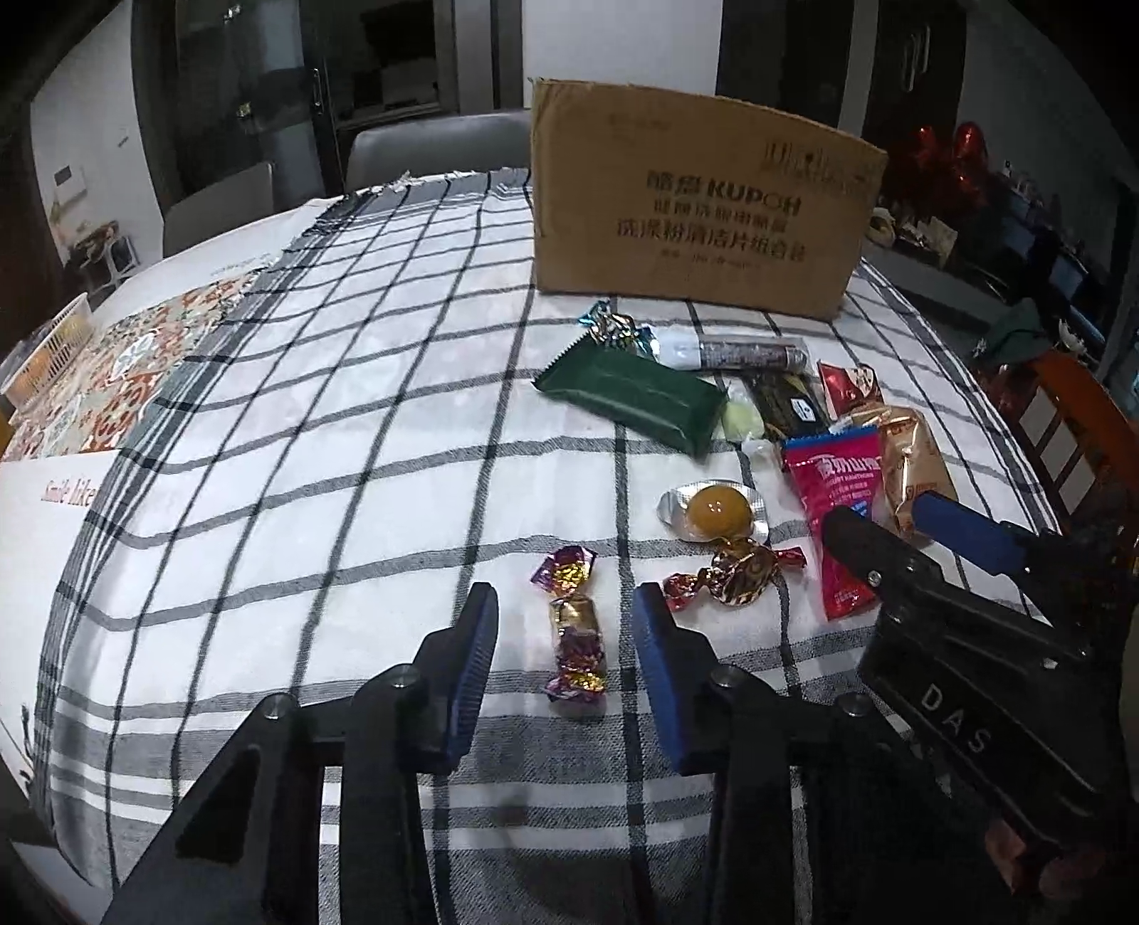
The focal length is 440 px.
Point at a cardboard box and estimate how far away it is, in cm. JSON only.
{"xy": [666, 194], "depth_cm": 22.0}
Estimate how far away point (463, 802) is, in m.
0.112
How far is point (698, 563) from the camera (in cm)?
16.6
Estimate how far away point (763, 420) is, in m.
0.204
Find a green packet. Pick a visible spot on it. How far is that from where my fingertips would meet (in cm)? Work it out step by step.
Where the fingertips would meet: pixel (563, 598), depth ~ 13.1 cm
Green packet: pixel (670, 406), depth ~ 20.3 cm
Forward = object depth - fingertip depth = 20.3 - 13.1 = 7.2 cm
Right of the fingertips ~ 5.1 cm
Down from the fingertips ~ -7.2 cm
Distance = sqrt(forward**2 + right**2 + down**2) = sqrt(7.2**2 + 5.1**2 + (-7.2)**2) = 11.4 cm
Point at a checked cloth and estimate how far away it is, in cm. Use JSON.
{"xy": [357, 451], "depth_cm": 20.1}
